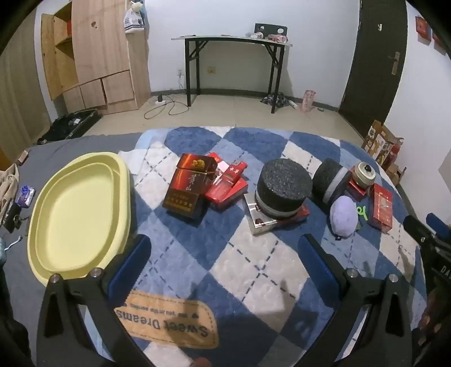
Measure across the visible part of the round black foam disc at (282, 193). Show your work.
Real size ≈ 7.8 cm
Endpoints: (274, 218), (293, 160)
Size in the image = √((293 − 274)² + (218 − 160)²) = 61 px
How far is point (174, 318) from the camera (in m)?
0.16
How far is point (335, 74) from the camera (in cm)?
145.4
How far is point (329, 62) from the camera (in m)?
1.35
